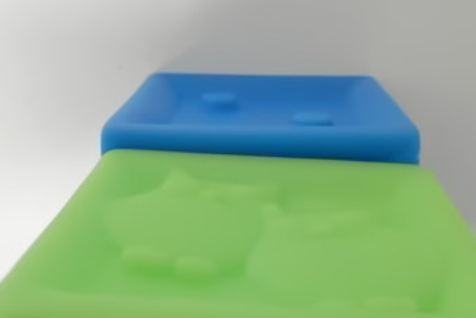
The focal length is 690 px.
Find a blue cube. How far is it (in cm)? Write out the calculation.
Location: (191, 112)
Opposite edges: (119, 110), (411, 120)
Span in the image = sqrt((411 - 119)^2 + (120 - 110)^2) = 292 px
Real span ≈ 5.2 cm
Depth = focal length * real span / span in the image = 690 * 5.2 / 292 = 12.3 cm
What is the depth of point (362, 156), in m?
0.117
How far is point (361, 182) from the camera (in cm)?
10.0
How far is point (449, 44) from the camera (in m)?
0.161
